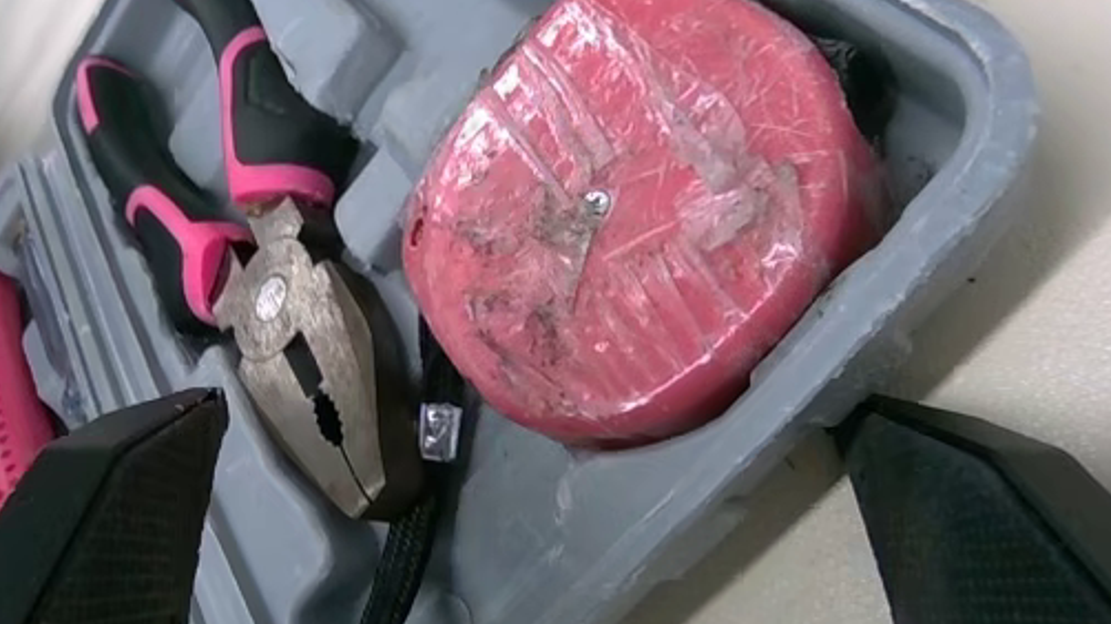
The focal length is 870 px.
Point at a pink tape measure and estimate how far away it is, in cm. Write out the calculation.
Position in the image: (645, 209)
Edge pixels: (481, 394), (791, 25)
Apparent size = sqrt((791 - 481)^2 + (394 - 25)^2) = 482 px
Actual size: about 5.3 cm
Depth = focal length * actual size / apparent size = 870 * 5.3 / 482 = 9.6 cm
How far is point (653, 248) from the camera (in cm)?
9.4
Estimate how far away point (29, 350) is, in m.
0.21
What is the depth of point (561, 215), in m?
0.10
